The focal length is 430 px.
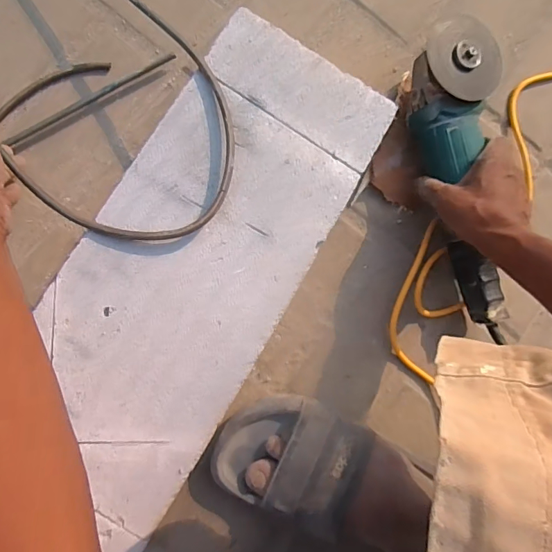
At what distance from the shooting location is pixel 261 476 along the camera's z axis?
18.39 inches

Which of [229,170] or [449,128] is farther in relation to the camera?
[449,128]

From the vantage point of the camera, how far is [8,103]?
1.382ft

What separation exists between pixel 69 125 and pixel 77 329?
229 mm

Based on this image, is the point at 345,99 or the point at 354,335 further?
the point at 354,335

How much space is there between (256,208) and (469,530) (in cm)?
33.4

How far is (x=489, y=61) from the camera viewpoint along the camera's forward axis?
1.514 ft

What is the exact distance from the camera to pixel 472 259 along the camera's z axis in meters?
0.507

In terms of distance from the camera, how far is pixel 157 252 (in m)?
0.405

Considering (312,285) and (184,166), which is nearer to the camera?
(184,166)

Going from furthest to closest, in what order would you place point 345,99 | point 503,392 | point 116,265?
point 345,99 > point 116,265 > point 503,392

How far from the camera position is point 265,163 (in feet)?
1.396

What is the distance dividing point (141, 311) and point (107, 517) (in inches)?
7.27

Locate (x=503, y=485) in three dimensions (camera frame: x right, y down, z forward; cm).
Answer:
(6.1, 5.6, 13.2)

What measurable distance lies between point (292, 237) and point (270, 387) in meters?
0.180

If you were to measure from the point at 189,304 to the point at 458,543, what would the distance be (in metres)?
0.315

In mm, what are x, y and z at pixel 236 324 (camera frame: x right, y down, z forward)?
(-42, 44, 423)

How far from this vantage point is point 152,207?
40.0cm

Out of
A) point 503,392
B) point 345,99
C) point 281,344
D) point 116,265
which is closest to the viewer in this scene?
point 503,392

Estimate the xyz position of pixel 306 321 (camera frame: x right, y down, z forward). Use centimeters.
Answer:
(3.2, 4.9, 51.9)

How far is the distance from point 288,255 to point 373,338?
16.4cm

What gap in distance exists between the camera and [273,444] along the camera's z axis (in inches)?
18.61

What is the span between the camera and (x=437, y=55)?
0.442m
